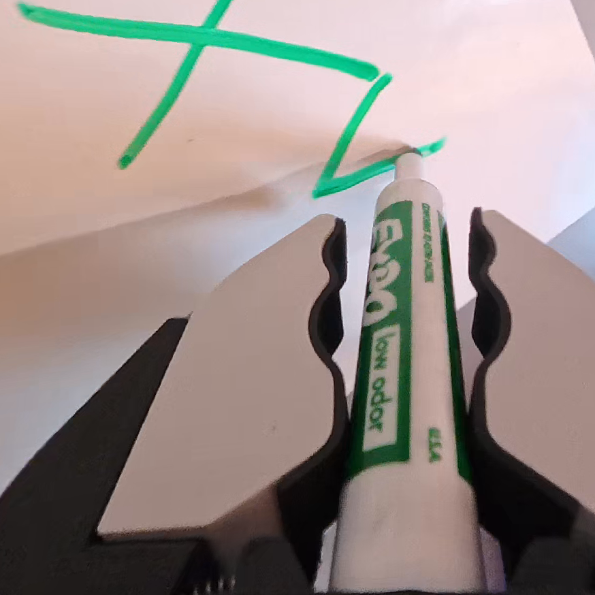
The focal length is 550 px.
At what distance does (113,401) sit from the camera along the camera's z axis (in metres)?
0.087

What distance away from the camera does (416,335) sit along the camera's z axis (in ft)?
0.283

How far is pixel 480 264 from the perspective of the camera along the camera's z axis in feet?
0.368

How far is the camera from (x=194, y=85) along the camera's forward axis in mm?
139

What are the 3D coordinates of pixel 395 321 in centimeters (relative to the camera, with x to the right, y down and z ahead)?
(1.7, 0.4, 9.0)

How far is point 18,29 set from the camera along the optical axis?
0.429 ft

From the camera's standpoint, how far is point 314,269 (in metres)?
0.108

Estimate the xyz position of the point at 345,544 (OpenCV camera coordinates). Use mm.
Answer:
(7, 29, 68)

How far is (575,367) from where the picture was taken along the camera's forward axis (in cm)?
7.8

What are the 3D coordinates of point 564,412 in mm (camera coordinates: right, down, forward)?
(37, 16, 72)

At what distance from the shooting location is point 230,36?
0.441 feet

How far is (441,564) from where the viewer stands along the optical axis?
0.062 meters
